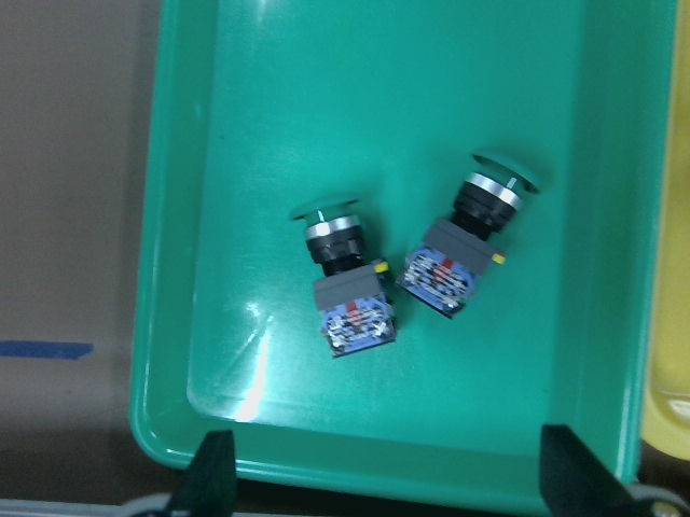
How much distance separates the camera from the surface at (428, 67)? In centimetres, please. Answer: I'd say 26.8 cm.
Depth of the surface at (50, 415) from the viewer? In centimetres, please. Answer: Estimated at 29.4 cm.
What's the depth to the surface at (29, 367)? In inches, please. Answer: The surface at (29, 367) sits about 11.6 in away.
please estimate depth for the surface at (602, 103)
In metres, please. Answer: Depth: 0.253 m.
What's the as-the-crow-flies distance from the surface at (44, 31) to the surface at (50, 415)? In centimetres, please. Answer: 22.6 cm
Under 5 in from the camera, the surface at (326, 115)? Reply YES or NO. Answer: NO.
